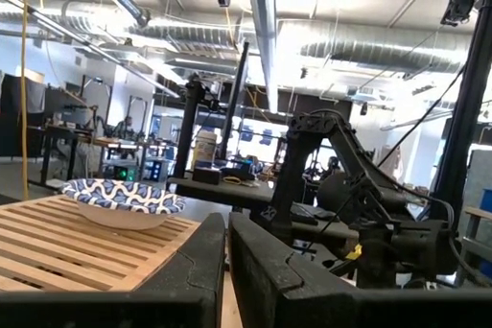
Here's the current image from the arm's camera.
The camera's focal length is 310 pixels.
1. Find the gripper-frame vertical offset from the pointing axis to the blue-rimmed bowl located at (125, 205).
Down by 11.3 cm.
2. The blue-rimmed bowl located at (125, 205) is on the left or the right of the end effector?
Left.
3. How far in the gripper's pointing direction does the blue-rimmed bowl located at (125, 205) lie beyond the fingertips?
25.6 cm.
